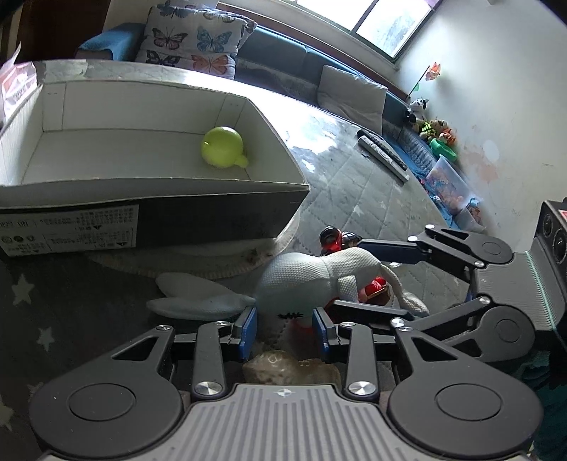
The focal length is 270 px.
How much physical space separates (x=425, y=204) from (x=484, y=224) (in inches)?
61.41

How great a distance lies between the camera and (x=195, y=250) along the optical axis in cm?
21.8

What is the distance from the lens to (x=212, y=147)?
25.9cm

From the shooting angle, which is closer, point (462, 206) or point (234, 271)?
point (234, 271)

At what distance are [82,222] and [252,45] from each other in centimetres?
181.4

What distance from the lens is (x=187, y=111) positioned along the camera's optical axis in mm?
283

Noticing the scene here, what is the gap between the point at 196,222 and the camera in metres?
0.19

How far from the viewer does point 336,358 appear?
0.332ft

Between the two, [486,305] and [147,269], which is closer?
[486,305]

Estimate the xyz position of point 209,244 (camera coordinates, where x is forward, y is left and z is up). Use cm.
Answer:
(22.9, 6.8, 0.4)

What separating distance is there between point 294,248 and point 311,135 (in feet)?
0.99

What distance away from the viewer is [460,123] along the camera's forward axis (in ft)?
5.67

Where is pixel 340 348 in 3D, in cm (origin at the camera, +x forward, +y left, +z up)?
(10.0, -2.2, -4.1)

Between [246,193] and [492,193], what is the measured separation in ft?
7.01

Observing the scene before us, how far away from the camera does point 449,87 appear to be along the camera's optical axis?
175.6cm

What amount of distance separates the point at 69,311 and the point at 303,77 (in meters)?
2.00

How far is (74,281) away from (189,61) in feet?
4.83

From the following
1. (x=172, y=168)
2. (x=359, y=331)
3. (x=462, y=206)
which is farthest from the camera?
(x=462, y=206)

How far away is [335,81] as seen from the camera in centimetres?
163.4

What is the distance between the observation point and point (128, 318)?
15.7cm

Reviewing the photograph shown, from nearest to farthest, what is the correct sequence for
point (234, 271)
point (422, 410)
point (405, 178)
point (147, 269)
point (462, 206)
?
point (422, 410)
point (147, 269)
point (234, 271)
point (405, 178)
point (462, 206)

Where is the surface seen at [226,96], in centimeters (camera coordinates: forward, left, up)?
(29.1, 7.6, 19.3)

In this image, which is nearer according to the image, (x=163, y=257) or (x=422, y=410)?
(x=422, y=410)
